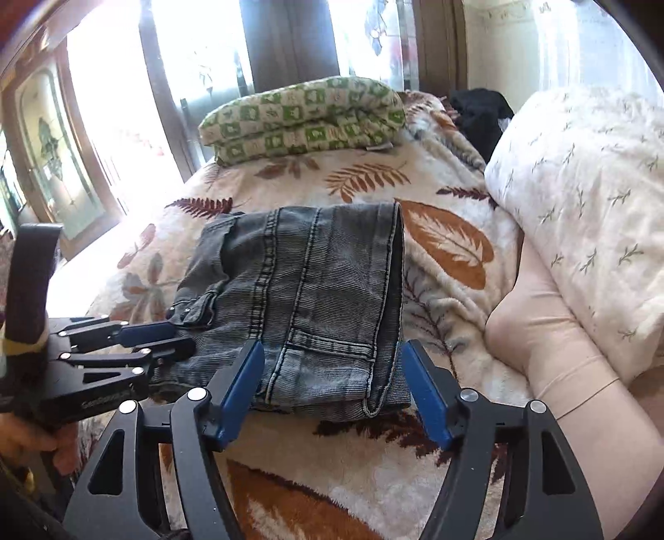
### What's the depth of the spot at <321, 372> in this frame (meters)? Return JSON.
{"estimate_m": 0.165}

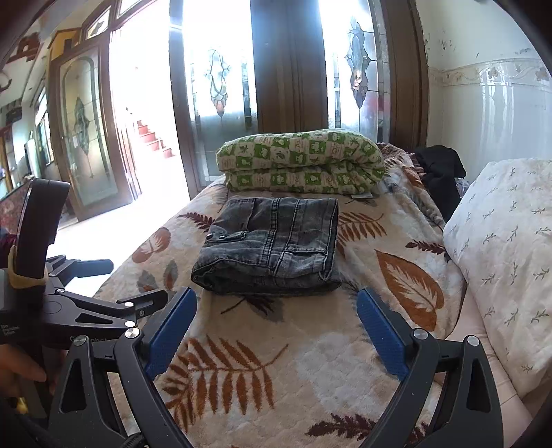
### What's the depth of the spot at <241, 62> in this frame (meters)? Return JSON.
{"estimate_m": 0.985}

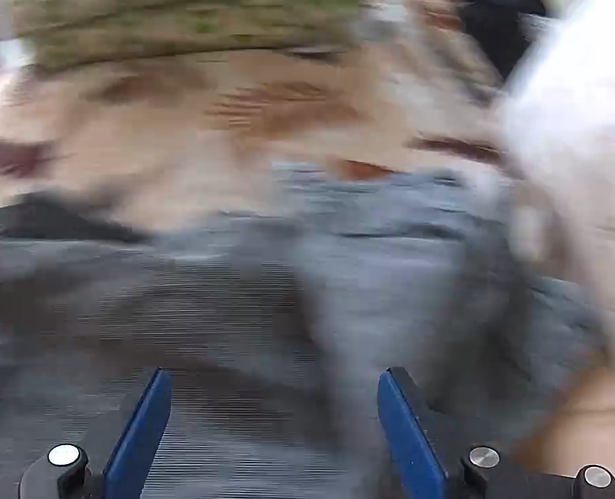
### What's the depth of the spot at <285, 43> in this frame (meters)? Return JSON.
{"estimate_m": 0.487}

